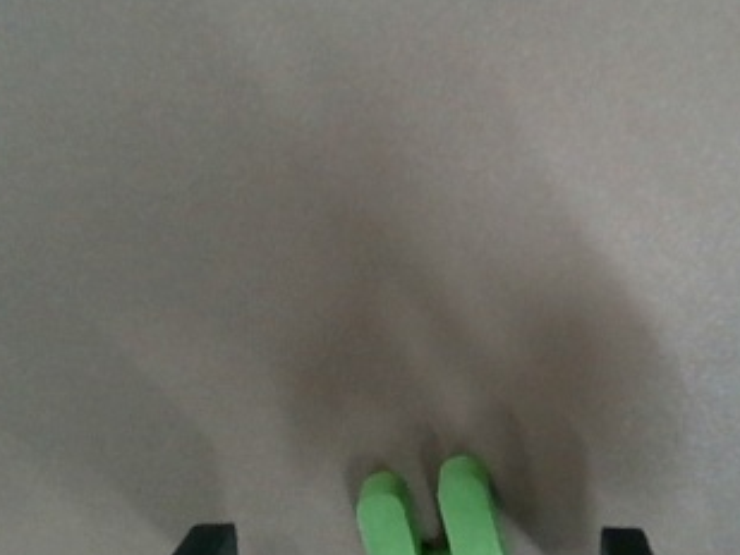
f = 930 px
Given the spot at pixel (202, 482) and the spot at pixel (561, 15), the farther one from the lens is the spot at pixel (202, 482).
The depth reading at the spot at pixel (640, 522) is 16.2 centimetres.
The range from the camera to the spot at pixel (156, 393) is 16.7 centimetres.
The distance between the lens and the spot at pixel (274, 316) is 16.2 centimetres.
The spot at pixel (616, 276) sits 15.3 centimetres from the camera.
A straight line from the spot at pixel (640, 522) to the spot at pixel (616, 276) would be 4.5 centimetres long.
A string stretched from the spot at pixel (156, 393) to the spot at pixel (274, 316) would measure 2.5 centimetres.
